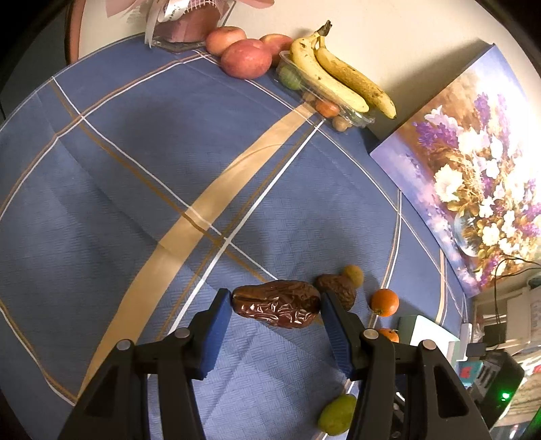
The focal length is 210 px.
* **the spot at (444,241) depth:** 14.4 in
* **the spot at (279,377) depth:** 6.1 in
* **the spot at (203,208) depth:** 6.7 in
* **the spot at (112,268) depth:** 4.9 in
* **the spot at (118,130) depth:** 5.9 in
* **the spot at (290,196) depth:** 8.5 in
